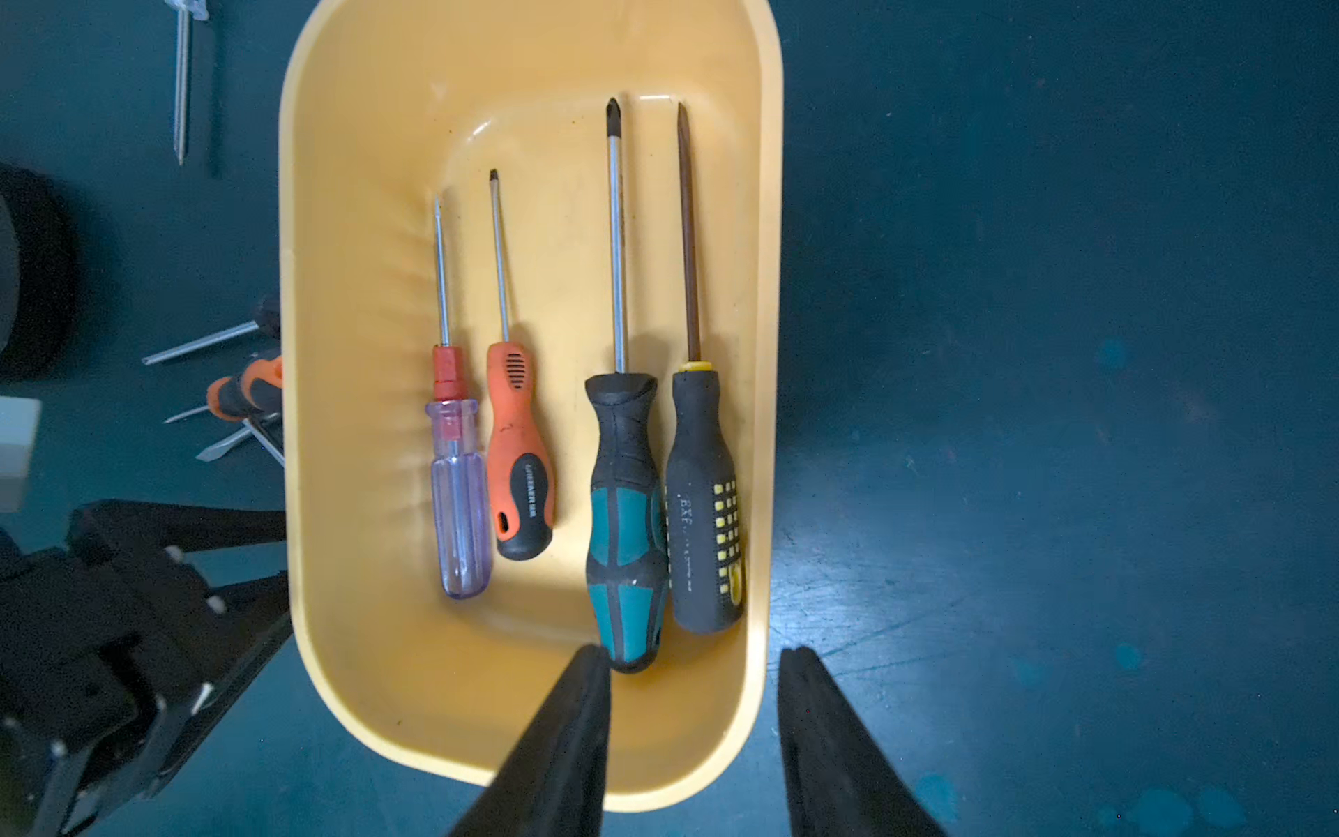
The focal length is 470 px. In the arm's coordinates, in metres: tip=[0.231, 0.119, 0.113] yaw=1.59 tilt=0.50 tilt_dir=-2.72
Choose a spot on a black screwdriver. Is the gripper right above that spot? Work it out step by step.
Black screwdriver: at (699, 472)
Going straight down, the gripper lands at: (733, 556)
Gap right in the image ≈ -0.013 m
Gap up in the image ≈ 0.029 m
Image right, in the arm's axes = (cos(yaw), sin(yaw)) = (cos(1.59), sin(1.59)) = (-0.019, 1.000)
Image up, in the arm's axes = (-sin(yaw), cos(yaw)) = (-1.000, -0.019)
Move = gap right × image right + gap up × image up = -0.013 × (-0.019, 1.000) + 0.029 × (-1.000, -0.019) = (-0.029, -0.014) m
New position = tip + move = (0.231, 0.119) + (-0.029, -0.014) = (0.202, 0.105) m
Distance to move = √((-0.029)² + (-0.014)²) = 0.032 m
Lined up (within 0.02 m)? 0.032 ≥ 0.02, so no
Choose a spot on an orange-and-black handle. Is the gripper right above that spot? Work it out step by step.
Orange-and-black handle: at (518, 455)
Going straight down, the gripper lands at: (733, 556)
Gap right in the image ≈ -0.090 m
Gap up in the image ≈ 0.034 m
Image right, in the arm's axes = (cos(yaw), sin(yaw)) = (cos(1.59), sin(1.59)) = (-0.019, 1.000)
Image up, in the arm's axes = (-sin(yaw), cos(yaw)) = (-1.000, -0.019)
Move = gap right × image right + gap up × image up = -0.090 × (-0.019, 1.000) + 0.034 × (-1.000, -0.019) = (-0.032, -0.091) m
New position = tip + move = (0.231, 0.119) + (-0.032, -0.091) = (0.199, 0.028) m
Distance to move = √((-0.032)² + (-0.091)²) = 0.096 m
Lined up (within 0.02 m)? 0.096 ≥ 0.02, so no
